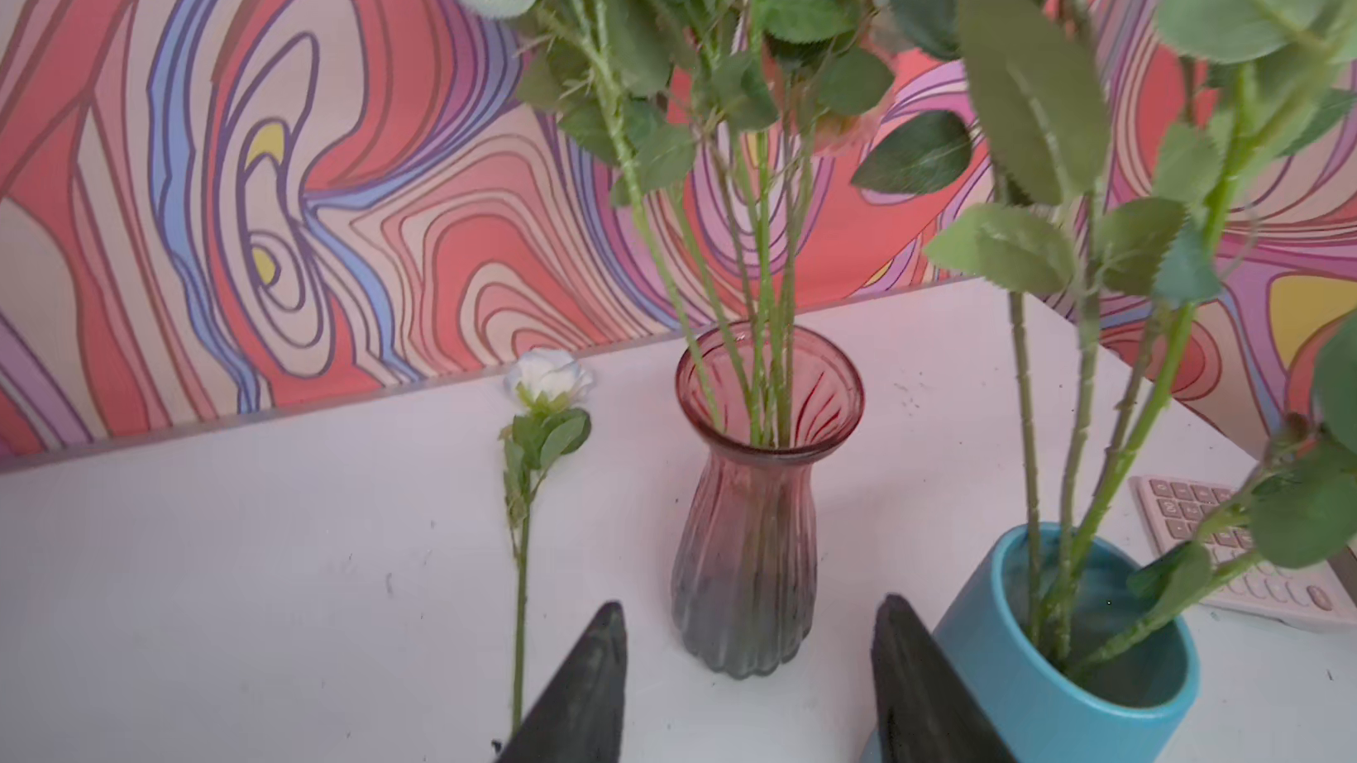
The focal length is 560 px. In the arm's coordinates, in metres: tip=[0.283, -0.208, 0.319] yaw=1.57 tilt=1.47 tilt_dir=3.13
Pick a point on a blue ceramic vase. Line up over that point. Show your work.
Blue ceramic vase: at (1063, 692)
Going straight down, the gripper lands: below the picture
Offset right in the picture: about 0.117 m
Offset up in the picture: about 0.040 m
Picture right, in the arm's axes = (cos(yaw), sin(yaw)) = (cos(1.57), sin(1.57)) = (0.001, 1.000)
Picture up, in the arm's axes = (-sin(yaw), cos(yaw)) = (-1.000, 0.001)
Move = offset right * picture right + offset up * picture up = 0.117 * (0.001, 1.000) + 0.040 * (-1.000, 0.001) = (-0.040, 0.117) m
New position = tip + move = (0.283, -0.208) + (-0.040, 0.117) = (0.243, -0.091) m
Length of the move = sqrt((-0.040)^2 + 0.117^2) = 0.124 m
Lined up already (within 0.02 m)? 0.124 >= 0.02, so no
